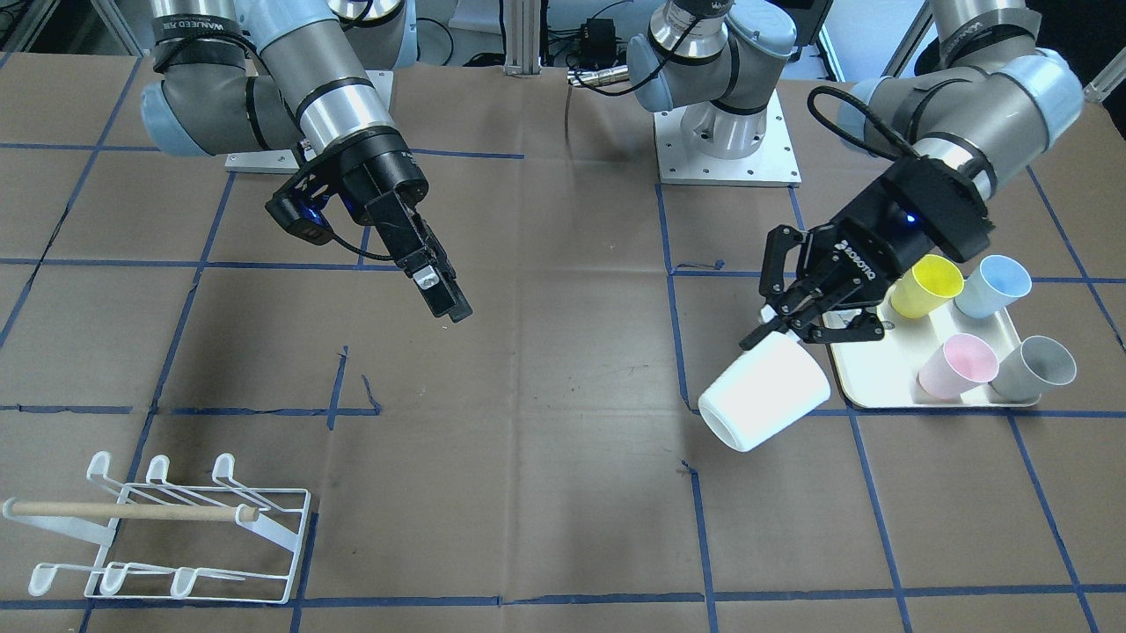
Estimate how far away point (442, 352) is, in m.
0.897
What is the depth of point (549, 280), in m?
0.960
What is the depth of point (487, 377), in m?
0.877
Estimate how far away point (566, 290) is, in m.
0.953
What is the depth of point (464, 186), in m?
1.046
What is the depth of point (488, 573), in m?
0.743
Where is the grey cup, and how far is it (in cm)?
(1037, 364), 88.2 cm
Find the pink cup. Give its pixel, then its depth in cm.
(969, 364), 87.4 cm
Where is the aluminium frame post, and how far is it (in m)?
(522, 17), 1.088 m
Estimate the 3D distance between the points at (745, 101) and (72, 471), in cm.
109.8
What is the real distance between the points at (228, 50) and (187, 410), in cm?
48.0
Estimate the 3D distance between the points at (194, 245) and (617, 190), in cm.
69.1
